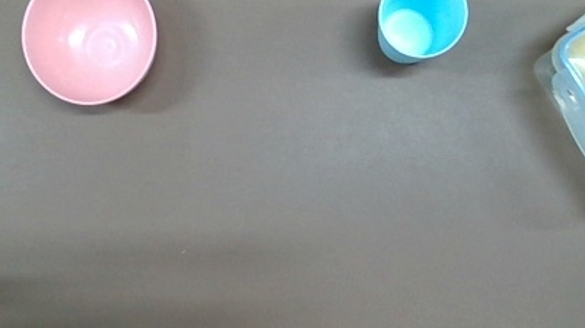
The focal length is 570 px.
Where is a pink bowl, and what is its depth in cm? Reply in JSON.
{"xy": [89, 24], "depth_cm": 57.7}
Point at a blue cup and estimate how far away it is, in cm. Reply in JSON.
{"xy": [423, 8], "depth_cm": 54.8}
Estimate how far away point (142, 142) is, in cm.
59.7
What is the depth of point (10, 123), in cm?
60.8
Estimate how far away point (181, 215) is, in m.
0.598
